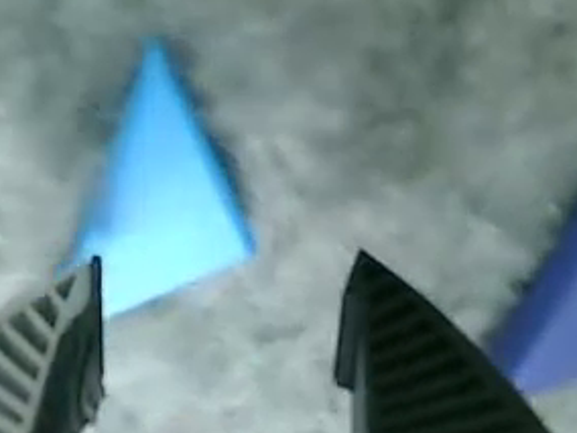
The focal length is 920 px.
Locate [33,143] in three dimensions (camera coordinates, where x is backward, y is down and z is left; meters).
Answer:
(-0.140, -0.011, 0.040)

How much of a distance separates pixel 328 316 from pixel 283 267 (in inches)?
0.52

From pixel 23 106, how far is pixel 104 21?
19 millimetres

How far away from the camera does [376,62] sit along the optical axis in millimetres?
141

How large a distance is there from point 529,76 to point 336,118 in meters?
0.03

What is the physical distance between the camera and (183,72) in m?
0.14

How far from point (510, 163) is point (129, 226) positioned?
6.3cm

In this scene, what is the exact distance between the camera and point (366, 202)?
0.15m

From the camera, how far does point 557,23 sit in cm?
14.2

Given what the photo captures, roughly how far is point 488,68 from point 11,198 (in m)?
0.08

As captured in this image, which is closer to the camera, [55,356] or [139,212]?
[55,356]

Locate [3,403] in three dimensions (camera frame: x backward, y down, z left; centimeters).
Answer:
(-9.4, 1.9, 2.9)

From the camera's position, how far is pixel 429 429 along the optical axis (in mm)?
98

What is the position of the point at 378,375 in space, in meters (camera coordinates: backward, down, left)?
(-0.107, 0.017, -0.010)

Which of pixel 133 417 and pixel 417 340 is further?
pixel 133 417

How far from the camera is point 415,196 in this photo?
15.6cm

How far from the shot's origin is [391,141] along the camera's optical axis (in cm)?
14.9

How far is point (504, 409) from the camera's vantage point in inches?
3.97

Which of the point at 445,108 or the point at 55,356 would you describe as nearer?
the point at 55,356

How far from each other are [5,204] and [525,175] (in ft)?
0.28

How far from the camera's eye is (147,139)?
0.453ft
